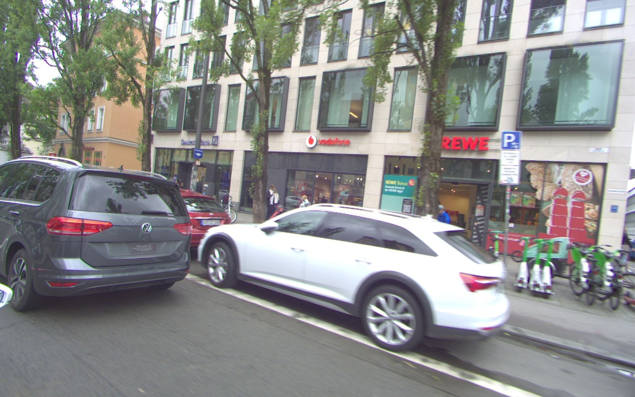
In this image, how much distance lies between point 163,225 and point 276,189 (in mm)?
13003

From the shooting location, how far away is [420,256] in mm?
3698

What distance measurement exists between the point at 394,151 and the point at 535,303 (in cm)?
1089

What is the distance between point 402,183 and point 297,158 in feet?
21.3

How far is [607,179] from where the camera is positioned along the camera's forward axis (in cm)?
1219

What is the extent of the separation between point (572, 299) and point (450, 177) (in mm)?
8720

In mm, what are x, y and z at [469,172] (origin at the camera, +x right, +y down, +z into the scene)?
(6792, -1531, 14704)

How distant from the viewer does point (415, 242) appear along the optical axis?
12.5ft

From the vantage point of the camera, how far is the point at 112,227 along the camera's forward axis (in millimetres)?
3208

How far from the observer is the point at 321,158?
18.5m

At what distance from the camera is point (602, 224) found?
12249mm

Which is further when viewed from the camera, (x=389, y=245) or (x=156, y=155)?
(x=156, y=155)

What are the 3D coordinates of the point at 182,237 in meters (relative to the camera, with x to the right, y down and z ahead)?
(-1.65, 0.34, 3.94)

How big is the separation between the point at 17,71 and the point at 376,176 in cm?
3314

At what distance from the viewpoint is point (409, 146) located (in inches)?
628

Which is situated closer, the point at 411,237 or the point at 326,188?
the point at 411,237

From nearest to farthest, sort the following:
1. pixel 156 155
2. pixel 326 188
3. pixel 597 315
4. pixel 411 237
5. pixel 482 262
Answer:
pixel 482 262
pixel 411 237
pixel 597 315
pixel 326 188
pixel 156 155

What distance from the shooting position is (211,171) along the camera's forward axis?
74.2 ft

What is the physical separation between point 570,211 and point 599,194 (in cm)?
111

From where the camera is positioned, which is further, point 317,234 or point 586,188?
point 586,188

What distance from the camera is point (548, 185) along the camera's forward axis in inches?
521

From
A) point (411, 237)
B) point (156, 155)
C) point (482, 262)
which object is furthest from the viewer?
point (156, 155)

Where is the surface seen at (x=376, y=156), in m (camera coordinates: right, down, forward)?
(2.97, -2.52, 16.76)
